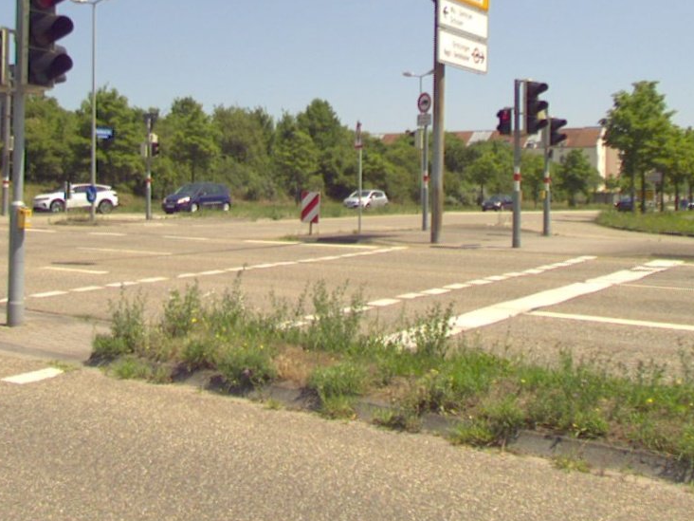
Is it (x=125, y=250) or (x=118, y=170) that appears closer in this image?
(x=125, y=250)

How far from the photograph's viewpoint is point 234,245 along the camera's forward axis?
22.1 metres

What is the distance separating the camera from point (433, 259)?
18183mm

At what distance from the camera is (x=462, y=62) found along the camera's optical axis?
21.9 metres

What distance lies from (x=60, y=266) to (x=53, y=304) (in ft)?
17.5

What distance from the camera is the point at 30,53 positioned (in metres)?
8.78

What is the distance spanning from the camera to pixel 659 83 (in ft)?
188

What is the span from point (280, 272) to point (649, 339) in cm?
723

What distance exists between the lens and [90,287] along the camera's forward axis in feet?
43.1

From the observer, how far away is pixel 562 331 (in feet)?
31.7

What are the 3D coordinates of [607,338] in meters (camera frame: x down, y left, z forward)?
(0.69, -2.39, 9.40)

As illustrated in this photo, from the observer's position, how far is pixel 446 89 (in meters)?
21.2

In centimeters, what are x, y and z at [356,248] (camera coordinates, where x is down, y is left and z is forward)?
(-28, -14, 2087)

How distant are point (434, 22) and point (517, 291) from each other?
10164mm

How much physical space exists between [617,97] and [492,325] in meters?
38.8

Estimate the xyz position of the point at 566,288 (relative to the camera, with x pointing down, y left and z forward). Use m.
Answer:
(0.34, -2.91, 13.43)

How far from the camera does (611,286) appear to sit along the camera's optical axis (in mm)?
13818

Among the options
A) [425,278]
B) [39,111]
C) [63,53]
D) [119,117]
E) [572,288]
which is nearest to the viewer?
[63,53]

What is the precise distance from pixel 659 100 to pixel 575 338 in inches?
2022

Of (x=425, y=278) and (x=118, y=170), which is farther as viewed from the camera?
(x=118, y=170)

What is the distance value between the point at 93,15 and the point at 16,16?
877 inches

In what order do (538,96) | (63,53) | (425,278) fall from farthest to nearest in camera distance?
(538,96), (425,278), (63,53)

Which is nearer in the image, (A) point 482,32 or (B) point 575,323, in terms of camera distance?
(B) point 575,323
